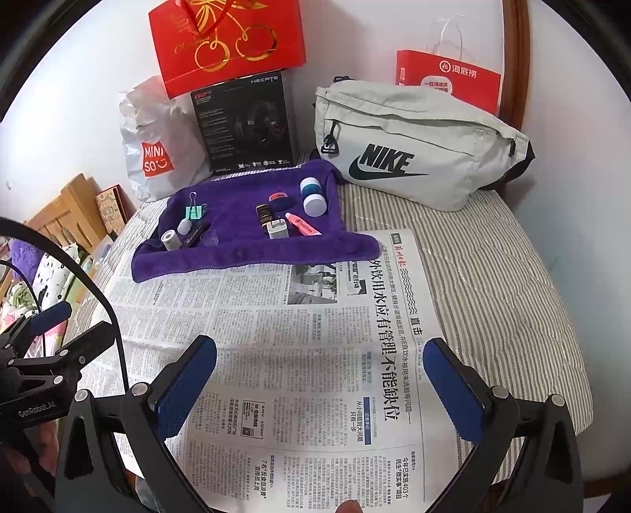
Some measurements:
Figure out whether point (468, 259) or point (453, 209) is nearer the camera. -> Point (468, 259).
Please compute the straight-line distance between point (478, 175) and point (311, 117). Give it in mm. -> 401 millimetres.
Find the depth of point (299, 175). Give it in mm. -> 443 millimetres.
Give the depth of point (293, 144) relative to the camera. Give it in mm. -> 501 millimetres.
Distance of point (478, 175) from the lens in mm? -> 316 millimetres.
